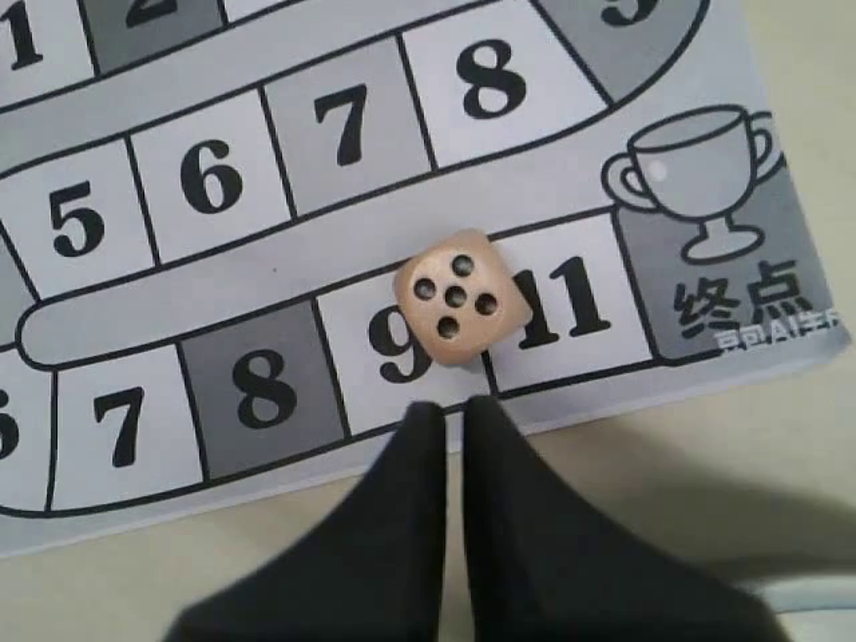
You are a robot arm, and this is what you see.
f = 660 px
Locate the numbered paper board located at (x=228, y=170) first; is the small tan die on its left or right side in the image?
right
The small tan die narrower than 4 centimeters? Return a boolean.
true
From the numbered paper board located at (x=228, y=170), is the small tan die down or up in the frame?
down
